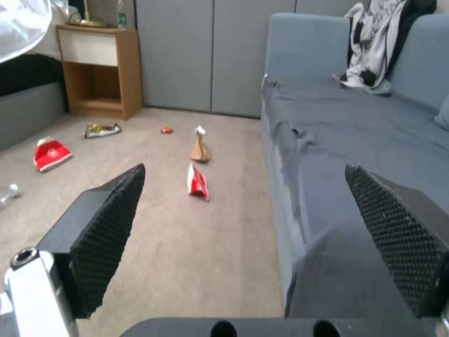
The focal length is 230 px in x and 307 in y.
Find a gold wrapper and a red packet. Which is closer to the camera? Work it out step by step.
Gold wrapper: pixel (94, 131), depth ~ 129.5 cm
Red packet: pixel (197, 184), depth ~ 88.6 cm
Compare the depths: 88.6 < 129.5
Closer to the camera: red packet
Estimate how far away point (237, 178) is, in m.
1.01
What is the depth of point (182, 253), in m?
0.63
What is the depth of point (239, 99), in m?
1.76
